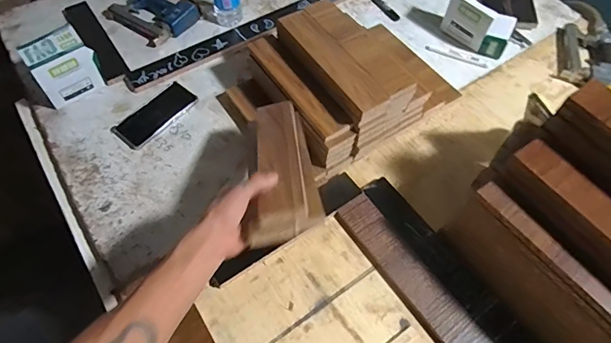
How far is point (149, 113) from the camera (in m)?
0.863
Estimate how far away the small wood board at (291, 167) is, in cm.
63.2
